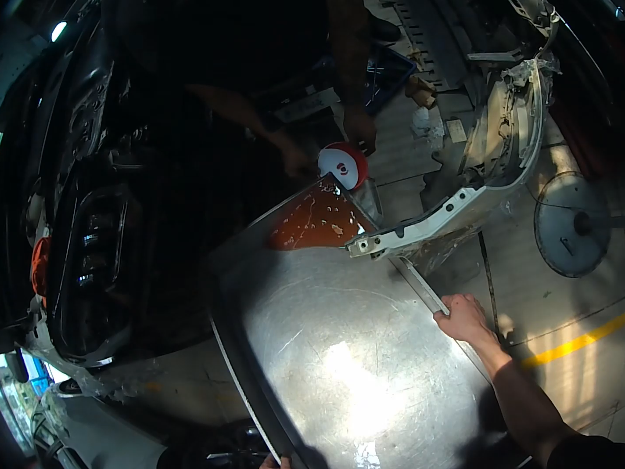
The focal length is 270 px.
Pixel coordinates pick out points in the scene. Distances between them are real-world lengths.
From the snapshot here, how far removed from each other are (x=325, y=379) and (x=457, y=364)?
29.4 centimetres

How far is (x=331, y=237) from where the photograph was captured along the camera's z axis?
710mm

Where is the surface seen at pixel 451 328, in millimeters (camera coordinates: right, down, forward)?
(229, 161, 394)

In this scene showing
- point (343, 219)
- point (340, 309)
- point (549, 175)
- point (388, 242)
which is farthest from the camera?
point (549, 175)

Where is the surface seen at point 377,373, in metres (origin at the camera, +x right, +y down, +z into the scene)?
(0.129, 0.302, 0.519)

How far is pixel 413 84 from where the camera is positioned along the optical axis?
955 mm

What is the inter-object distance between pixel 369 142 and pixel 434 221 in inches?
15.70

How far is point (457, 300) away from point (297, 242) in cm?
45.2

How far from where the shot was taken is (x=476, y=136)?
2.260ft

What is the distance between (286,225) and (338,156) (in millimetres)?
261

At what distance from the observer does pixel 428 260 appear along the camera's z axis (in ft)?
1.683

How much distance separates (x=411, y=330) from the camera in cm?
53.7

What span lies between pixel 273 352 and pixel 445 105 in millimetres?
1108

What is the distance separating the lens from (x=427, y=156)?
0.999 metres

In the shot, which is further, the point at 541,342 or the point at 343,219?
the point at 541,342

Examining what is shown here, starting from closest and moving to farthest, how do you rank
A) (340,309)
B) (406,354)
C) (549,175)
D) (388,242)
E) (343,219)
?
(388,242)
(406,354)
(340,309)
(343,219)
(549,175)

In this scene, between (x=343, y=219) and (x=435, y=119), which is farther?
(x=435, y=119)

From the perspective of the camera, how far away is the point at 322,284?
2.200 ft

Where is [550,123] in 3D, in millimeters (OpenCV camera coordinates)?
(1002, -506, 758)

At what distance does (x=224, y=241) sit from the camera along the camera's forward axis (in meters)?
0.777

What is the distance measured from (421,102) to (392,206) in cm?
47.8

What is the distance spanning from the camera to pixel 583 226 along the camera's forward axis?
659 millimetres

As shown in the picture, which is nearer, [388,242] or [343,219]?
[388,242]
